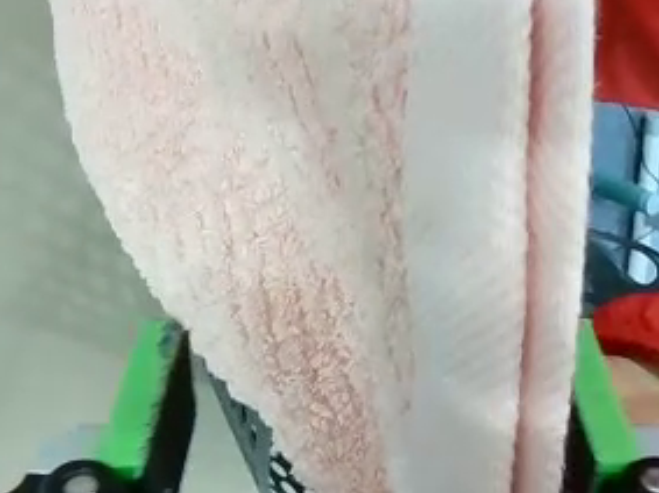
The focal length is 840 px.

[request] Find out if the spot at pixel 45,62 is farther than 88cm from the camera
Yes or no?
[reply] no
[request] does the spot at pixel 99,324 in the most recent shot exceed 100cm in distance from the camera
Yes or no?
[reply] no
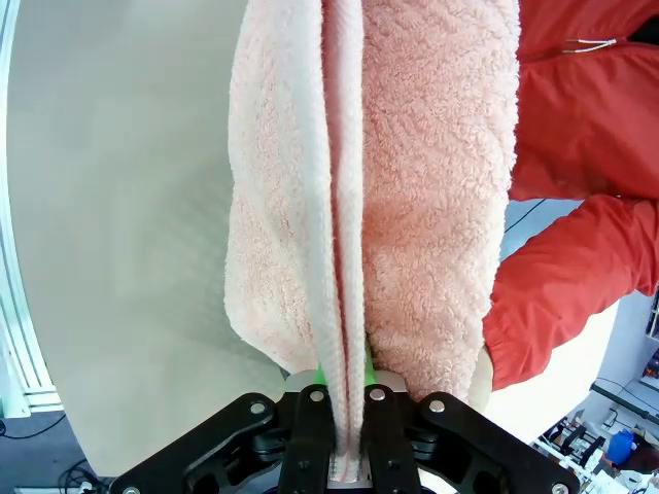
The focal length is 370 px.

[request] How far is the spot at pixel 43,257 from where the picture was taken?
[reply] 39.5cm
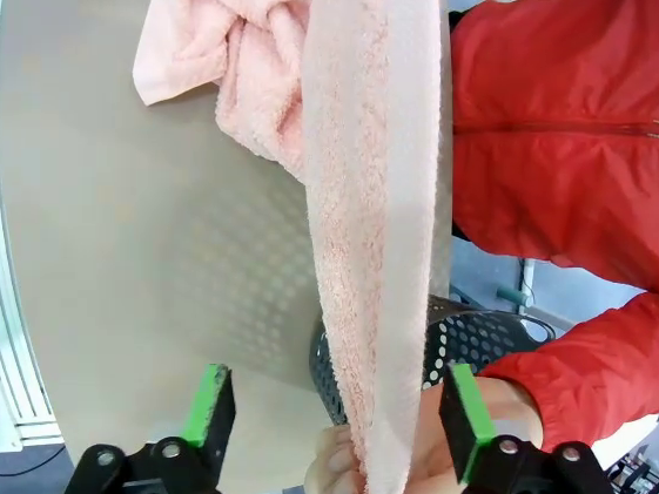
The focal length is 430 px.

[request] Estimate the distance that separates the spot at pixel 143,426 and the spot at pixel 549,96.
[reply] 65.1cm
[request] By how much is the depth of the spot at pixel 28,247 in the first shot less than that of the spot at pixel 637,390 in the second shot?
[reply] 310.5cm
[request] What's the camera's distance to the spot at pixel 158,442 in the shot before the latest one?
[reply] 52.8cm
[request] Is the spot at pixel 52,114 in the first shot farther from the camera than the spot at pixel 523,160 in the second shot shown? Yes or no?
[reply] yes
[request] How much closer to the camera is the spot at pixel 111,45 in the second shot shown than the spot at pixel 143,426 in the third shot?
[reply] 12.5cm
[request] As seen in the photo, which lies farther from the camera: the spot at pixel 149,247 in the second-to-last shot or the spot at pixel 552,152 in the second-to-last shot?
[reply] the spot at pixel 149,247 in the second-to-last shot
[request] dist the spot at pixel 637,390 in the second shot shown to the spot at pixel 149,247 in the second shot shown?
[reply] 582.6cm
